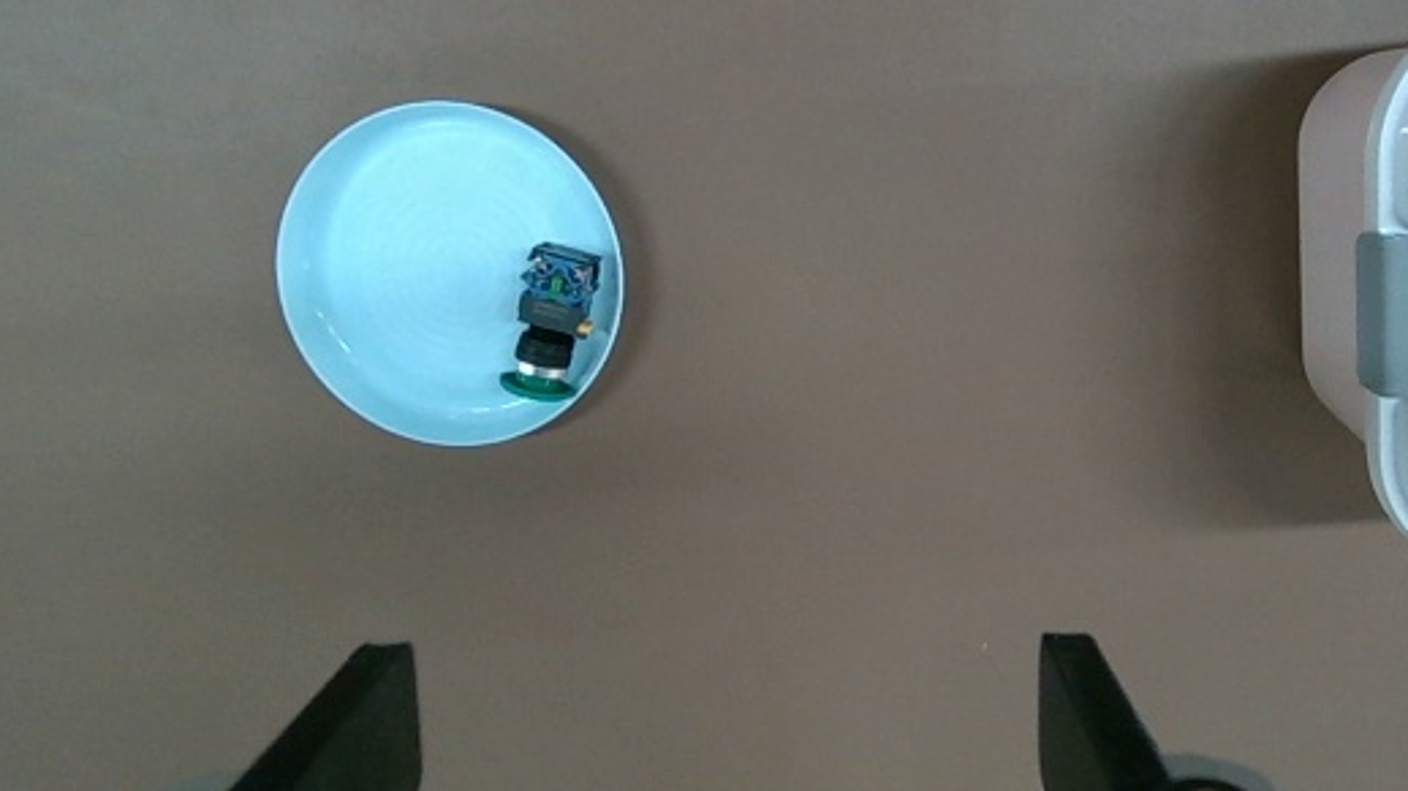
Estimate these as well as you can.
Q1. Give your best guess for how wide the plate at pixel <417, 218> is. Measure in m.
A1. 0.183 m

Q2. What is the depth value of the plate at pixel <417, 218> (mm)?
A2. 565 mm

